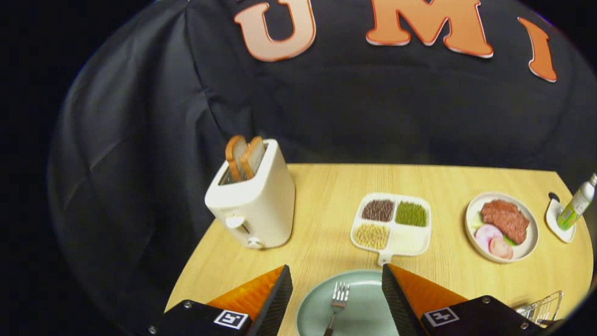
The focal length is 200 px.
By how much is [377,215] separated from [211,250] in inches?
16.45

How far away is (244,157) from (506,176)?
715mm

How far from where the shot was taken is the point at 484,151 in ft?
1.41

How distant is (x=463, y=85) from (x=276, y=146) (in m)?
0.52

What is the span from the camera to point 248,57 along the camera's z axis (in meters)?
0.56

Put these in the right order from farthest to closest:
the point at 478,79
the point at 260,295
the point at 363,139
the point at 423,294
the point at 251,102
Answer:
the point at 251,102 → the point at 363,139 → the point at 478,79 → the point at 260,295 → the point at 423,294

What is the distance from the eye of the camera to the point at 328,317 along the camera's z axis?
0.755ft

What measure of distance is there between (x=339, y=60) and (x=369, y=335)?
0.69 meters

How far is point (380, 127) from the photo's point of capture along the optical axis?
1.823 ft

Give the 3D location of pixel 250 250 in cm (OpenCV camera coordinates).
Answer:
(-11.9, 21.0, 41.6)

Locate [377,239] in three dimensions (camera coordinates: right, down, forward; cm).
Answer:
(14.7, 15.7, 33.7)

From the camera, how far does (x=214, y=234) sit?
19.04 inches

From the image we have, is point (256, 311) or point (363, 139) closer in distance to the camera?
point (256, 311)

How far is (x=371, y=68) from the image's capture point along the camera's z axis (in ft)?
1.47

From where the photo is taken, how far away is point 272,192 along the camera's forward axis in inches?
14.30

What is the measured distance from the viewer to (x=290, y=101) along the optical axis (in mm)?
622

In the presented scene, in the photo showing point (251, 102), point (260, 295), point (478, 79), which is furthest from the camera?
point (251, 102)

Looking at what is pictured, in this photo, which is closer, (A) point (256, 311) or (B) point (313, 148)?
(A) point (256, 311)

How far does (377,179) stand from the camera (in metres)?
0.53

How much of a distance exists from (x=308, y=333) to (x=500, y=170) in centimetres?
72.6

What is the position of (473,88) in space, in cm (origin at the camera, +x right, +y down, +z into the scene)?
(44.3, -26.9, 33.8)

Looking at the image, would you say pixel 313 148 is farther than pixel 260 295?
Yes

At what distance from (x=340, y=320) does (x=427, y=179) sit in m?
0.46
